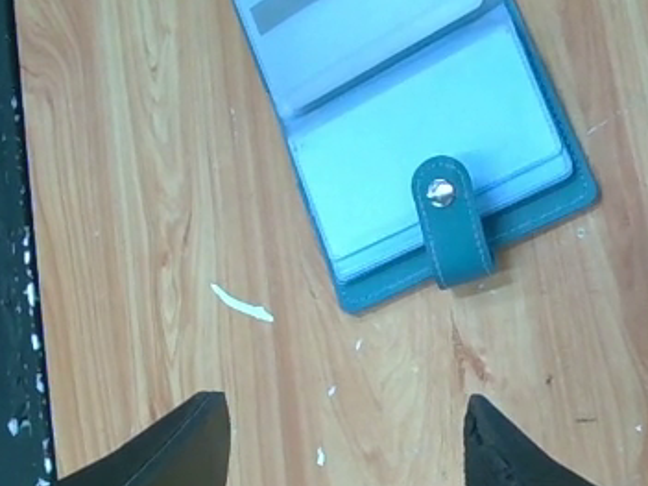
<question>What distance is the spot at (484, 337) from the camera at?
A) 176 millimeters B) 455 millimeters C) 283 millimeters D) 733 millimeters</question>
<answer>C)</answer>
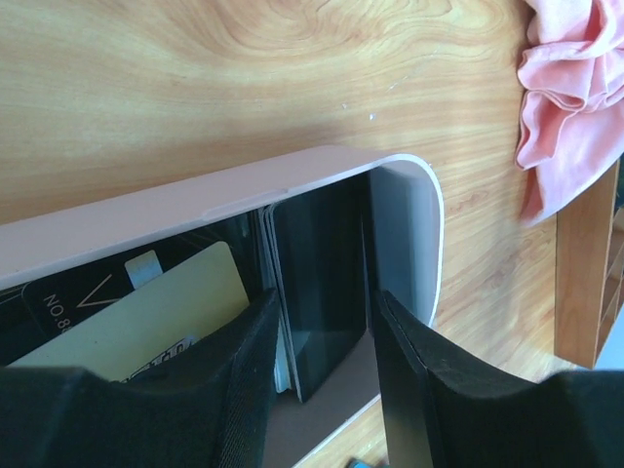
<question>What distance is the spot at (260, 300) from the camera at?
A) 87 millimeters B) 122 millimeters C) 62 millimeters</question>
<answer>B)</answer>
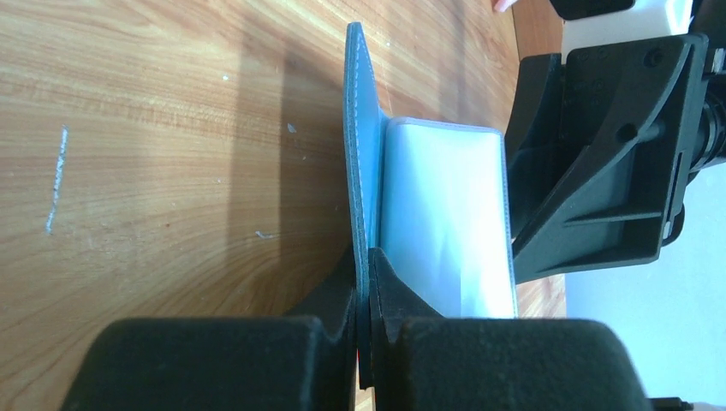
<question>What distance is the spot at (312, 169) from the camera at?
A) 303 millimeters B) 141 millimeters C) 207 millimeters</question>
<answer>B)</answer>
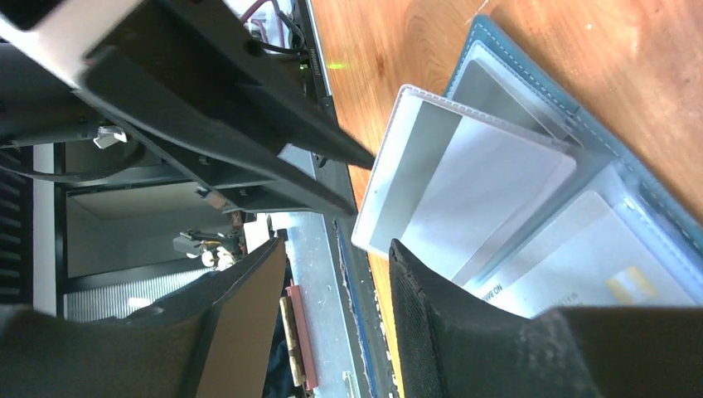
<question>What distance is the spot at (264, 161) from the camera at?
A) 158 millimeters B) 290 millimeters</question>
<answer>A)</answer>
